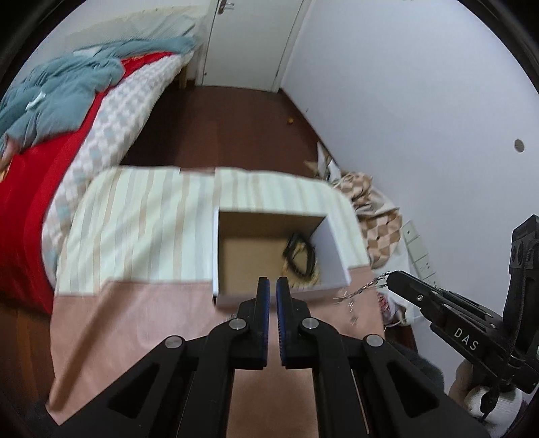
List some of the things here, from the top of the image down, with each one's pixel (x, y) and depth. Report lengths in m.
brown checkered bag: [380, 221]; 0.779 m
black bracelet: [296, 239]; 0.334 m
open cardboard box: [248, 246]; 0.336 m
white power strip: [418, 253]; 0.729 m

